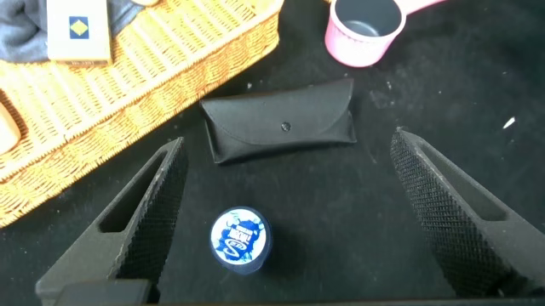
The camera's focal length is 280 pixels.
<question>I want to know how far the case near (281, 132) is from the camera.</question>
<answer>0.293 metres</answer>
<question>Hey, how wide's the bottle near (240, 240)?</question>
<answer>0.047 metres</answer>
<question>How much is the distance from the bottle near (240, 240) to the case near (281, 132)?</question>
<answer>0.129 metres</answer>
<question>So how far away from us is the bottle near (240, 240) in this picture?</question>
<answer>0.205 metres</answer>
